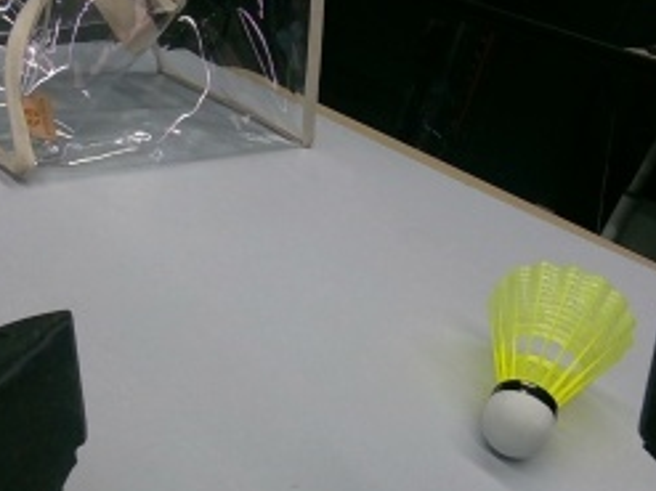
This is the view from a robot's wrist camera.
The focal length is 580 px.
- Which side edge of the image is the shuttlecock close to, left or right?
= right
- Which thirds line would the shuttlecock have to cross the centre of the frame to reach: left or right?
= left
